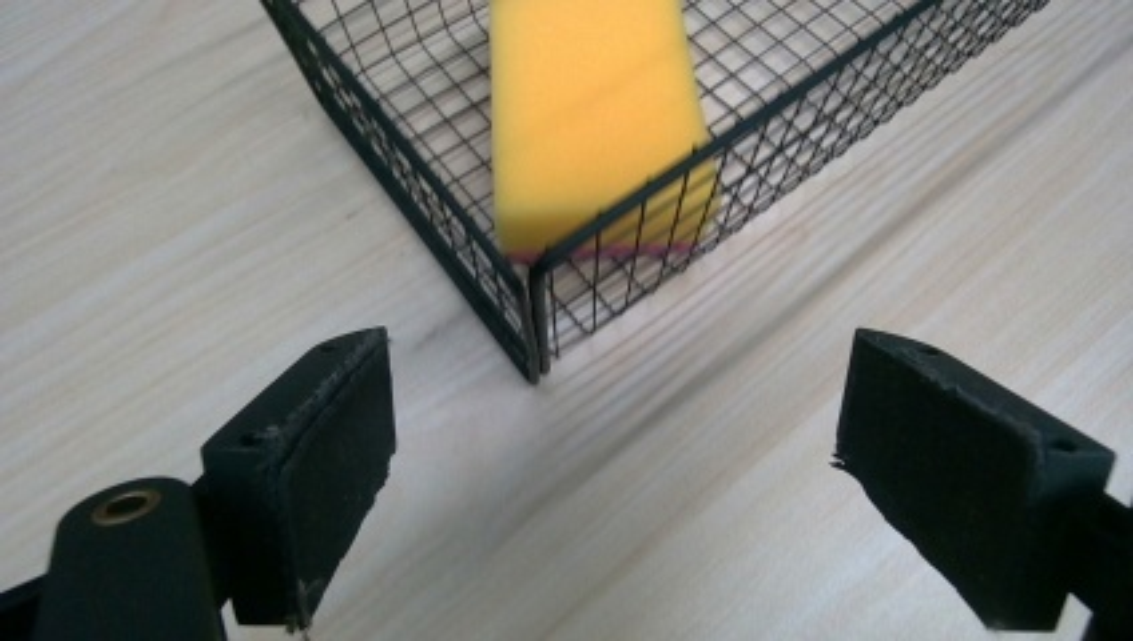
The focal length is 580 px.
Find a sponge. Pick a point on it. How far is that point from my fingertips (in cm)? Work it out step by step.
Where the fingertips would meet: at (616, 359), depth: about 11.4 cm
Sponge: at (597, 121), depth: about 18.1 cm
Ahead = object depth - fingertip depth = 18.1 - 11.4 = 6.7 cm
Right of the fingertips: about 0.0 cm
Down from the fingertips: about -7.0 cm
Distance = sqrt(ahead^2 + right^2 + down^2) = sqrt(6.7^2 + 0.0^2 + (-7.0)^2) = 9.7 cm
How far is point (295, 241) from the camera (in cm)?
21.2
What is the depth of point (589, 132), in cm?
18.0
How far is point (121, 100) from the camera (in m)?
0.238
